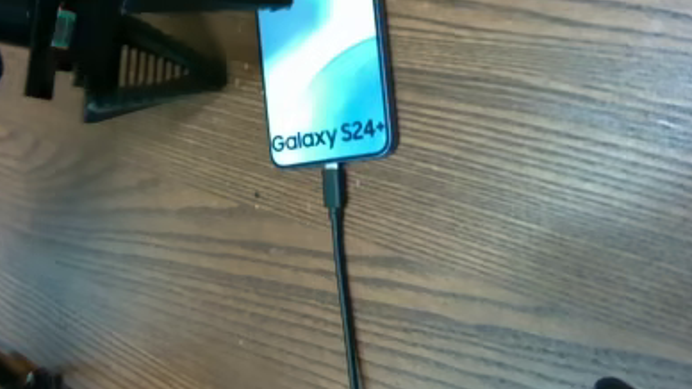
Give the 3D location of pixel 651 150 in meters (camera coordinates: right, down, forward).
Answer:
(0.120, -0.017, 0.227)

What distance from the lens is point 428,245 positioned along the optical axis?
0.28 metres

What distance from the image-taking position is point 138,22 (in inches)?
12.23

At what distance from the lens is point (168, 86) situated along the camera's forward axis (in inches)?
12.66

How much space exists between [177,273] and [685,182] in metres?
0.29

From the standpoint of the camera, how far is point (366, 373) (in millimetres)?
302

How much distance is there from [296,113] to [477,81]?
96mm

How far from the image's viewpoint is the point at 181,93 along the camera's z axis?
0.33 meters

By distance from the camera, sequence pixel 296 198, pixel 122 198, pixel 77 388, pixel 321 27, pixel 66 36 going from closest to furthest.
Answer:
pixel 66 36 < pixel 321 27 < pixel 296 198 < pixel 122 198 < pixel 77 388

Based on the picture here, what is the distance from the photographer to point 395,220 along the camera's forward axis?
0.29m

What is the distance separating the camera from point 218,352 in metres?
0.36

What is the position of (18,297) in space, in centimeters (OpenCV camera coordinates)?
(-27.5, 8.6, 47.7)

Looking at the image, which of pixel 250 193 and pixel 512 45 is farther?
pixel 250 193

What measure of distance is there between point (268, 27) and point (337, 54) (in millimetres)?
48

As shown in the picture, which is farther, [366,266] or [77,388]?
[77,388]

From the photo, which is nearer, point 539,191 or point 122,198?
point 539,191

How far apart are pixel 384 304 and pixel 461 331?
0.04 meters

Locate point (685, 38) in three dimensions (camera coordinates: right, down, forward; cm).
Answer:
(12.8, -5.9, 21.9)

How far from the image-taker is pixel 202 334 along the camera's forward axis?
365 mm

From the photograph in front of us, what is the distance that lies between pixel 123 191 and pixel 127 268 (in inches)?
2.11

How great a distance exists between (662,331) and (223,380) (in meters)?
0.25

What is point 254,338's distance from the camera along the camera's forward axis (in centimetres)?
34.2

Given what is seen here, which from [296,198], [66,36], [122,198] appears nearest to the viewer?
[66,36]
